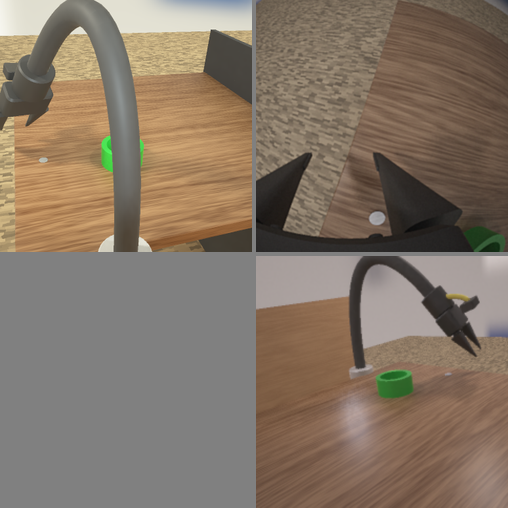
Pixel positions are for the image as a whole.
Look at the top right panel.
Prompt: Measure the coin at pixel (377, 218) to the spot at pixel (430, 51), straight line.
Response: 11.3 in

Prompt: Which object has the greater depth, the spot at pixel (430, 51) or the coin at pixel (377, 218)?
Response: the spot at pixel (430, 51)

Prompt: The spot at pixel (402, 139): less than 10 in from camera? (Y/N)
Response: Y

